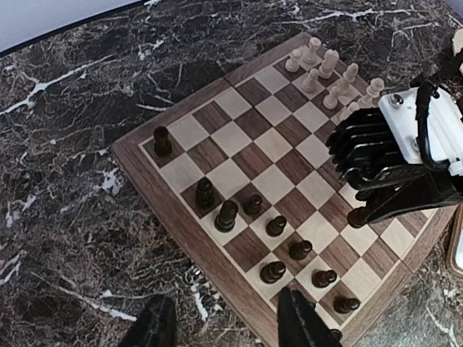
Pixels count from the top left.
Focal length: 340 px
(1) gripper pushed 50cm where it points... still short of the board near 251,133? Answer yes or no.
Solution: no
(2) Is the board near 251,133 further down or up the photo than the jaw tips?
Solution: up
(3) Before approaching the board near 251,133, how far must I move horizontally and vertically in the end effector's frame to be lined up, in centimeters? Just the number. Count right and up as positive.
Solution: 2.8, -6.0
